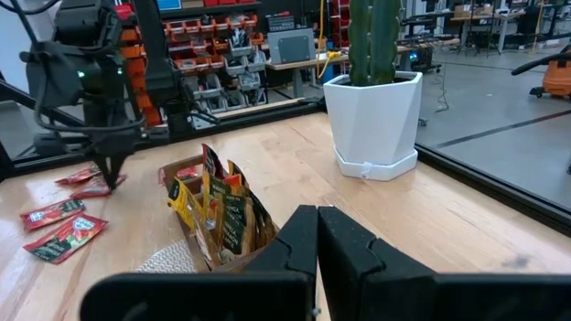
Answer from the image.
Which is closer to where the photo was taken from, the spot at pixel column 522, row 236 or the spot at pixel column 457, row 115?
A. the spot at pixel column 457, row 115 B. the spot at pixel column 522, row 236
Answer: B.
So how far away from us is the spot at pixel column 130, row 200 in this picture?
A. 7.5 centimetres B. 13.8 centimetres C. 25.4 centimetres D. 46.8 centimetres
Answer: D.
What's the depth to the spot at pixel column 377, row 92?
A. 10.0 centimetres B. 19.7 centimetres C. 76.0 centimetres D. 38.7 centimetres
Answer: D.
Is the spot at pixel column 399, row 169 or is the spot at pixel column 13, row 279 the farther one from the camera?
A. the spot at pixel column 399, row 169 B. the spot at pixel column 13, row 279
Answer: A.
